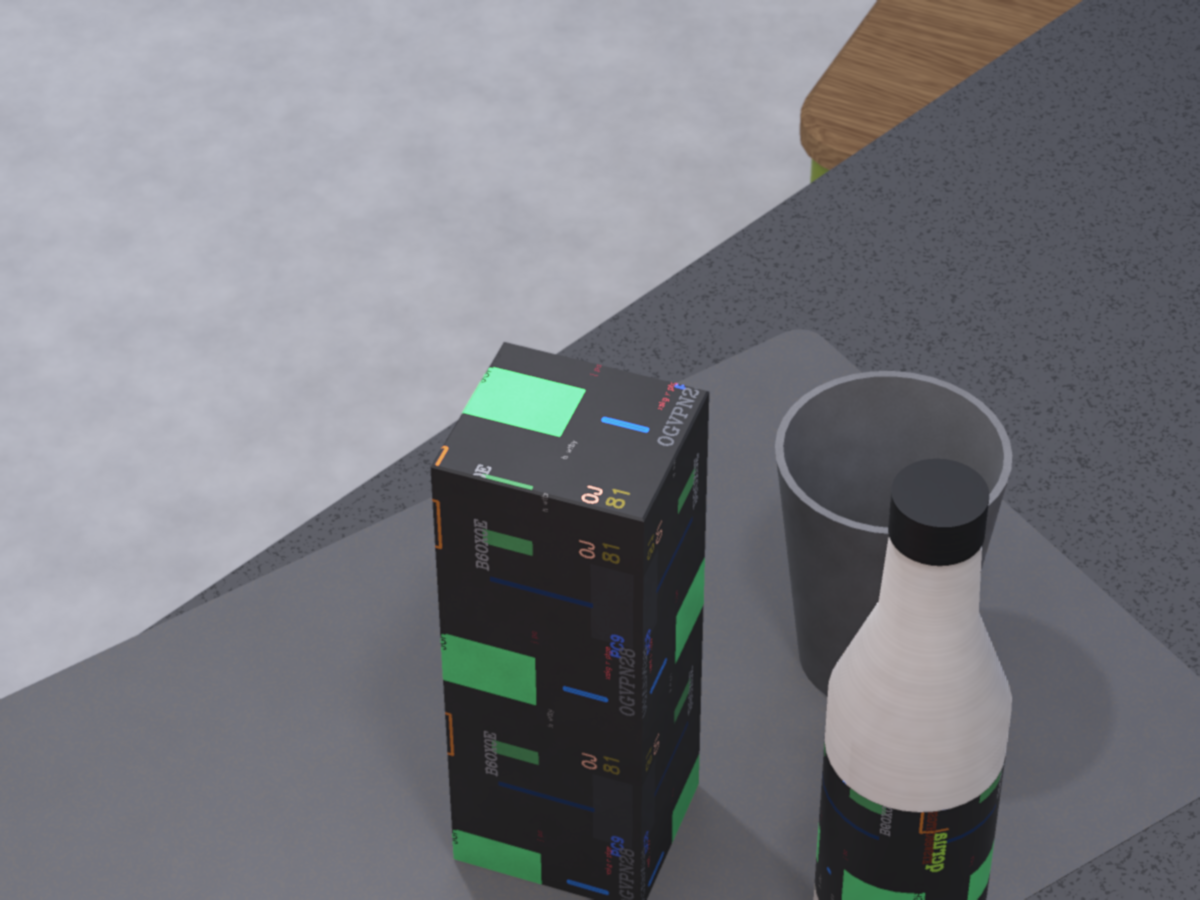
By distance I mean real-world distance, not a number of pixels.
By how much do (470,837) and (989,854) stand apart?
7.68 inches

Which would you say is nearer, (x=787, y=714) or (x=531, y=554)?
(x=531, y=554)

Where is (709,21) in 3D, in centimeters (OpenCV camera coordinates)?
(10.1, -39.6, 283.3)

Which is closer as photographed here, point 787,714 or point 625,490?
point 625,490

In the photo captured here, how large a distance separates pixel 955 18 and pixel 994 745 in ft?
3.732

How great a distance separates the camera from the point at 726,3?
112.36 inches

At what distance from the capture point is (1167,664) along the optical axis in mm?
1197

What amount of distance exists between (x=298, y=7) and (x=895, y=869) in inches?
76.89

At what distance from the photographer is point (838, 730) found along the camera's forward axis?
0.995 meters

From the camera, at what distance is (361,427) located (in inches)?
96.02

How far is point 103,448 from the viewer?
2.423 metres

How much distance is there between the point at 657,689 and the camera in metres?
1.047

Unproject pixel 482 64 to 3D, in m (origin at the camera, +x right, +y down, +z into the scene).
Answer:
(-0.107, -0.351, 2.787)

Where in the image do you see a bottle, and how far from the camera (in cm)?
(917, 711), 97.2 cm

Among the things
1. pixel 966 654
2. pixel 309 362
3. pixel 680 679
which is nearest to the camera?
pixel 966 654

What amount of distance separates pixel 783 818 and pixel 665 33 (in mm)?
1757

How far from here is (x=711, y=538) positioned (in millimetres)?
1248

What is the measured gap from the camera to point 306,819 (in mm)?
1143
